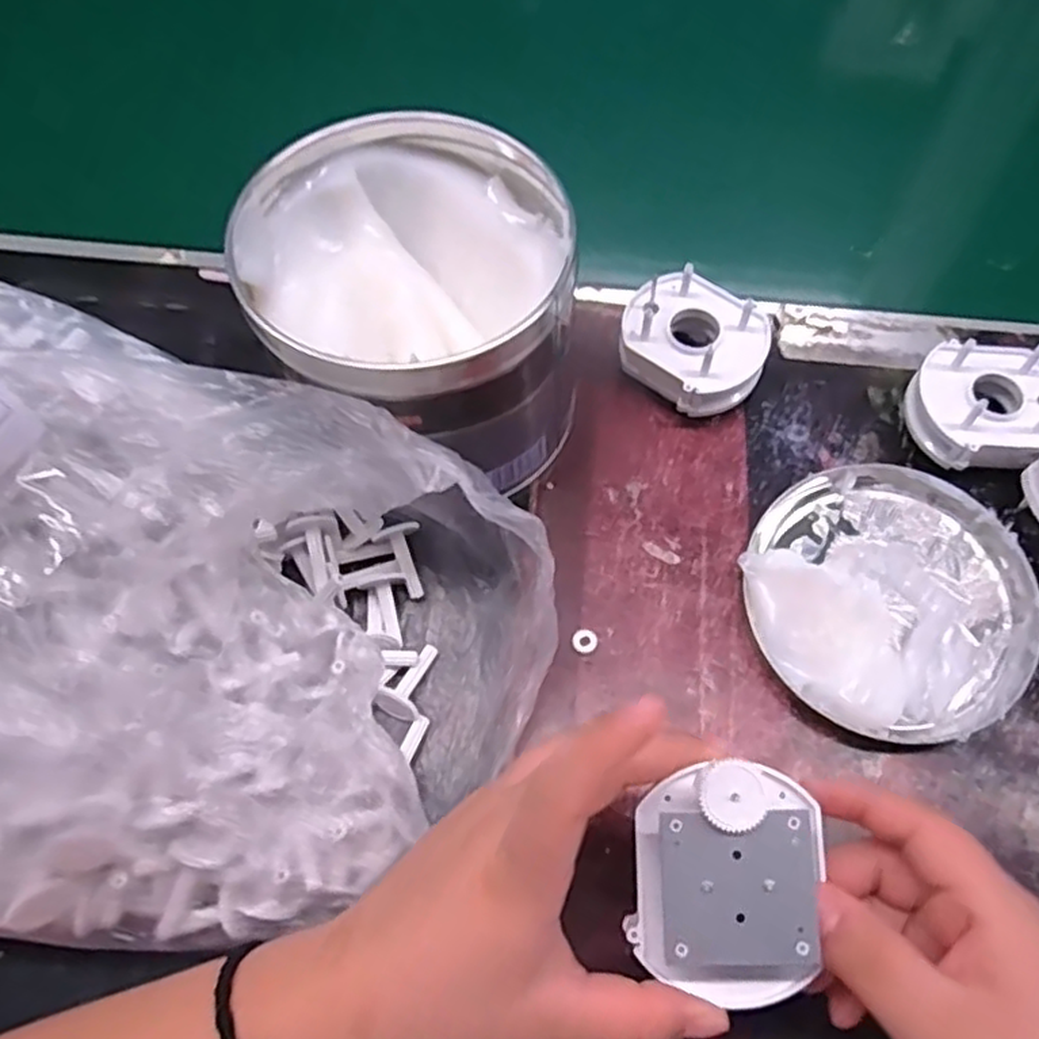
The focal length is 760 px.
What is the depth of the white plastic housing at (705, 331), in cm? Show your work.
Edge pixels: (627, 303), (758, 382)
True span ≈ 7.5 cm
Span in the image = sqrt((758 - 627)^2 + (382 - 303)^2) = 153 px
Distance = focal length * true span / span in the image = 760 * 7.5 / 153 = 37.3 cm
